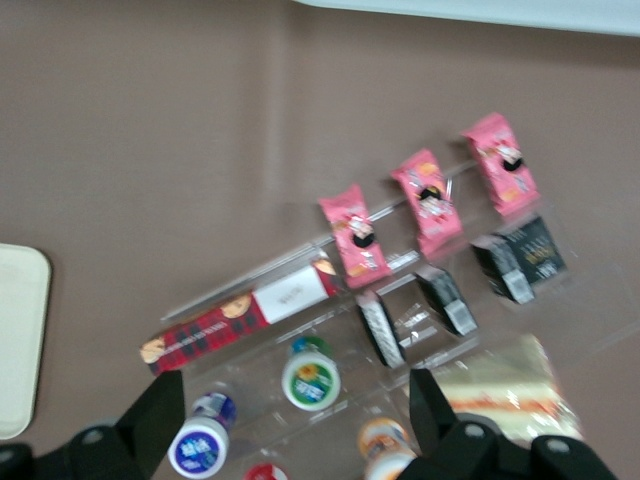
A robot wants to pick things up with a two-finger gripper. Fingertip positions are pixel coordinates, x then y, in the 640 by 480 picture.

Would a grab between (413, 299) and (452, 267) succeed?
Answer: Yes

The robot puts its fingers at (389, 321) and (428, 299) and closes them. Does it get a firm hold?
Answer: No

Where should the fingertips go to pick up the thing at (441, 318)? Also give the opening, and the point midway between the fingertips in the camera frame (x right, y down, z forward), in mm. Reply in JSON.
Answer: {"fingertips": [[423, 310], [461, 288]], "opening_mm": 52, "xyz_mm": [136, 68, 444]}

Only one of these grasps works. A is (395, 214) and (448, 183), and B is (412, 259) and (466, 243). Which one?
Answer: A

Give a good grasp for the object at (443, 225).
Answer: [[396, 212], [450, 193]]

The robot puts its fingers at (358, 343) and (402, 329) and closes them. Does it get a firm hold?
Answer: Yes

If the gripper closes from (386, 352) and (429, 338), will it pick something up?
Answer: No

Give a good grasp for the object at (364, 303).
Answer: [[357, 336], [398, 318]]

